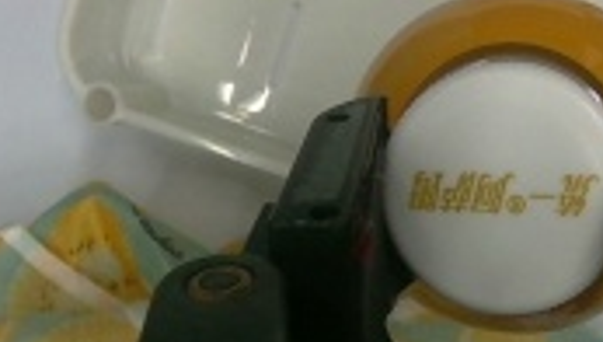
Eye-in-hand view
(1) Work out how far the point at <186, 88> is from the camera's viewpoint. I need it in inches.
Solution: about 12.5 inches
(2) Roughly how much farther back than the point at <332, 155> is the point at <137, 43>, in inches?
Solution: about 8.9 inches
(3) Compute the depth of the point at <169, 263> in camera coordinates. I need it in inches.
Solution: about 10.1 inches
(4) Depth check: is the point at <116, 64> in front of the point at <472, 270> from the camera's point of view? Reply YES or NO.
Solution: NO
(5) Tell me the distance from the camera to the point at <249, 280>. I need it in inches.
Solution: about 3.0 inches
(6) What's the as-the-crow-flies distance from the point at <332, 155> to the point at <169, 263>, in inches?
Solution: about 6.7 inches
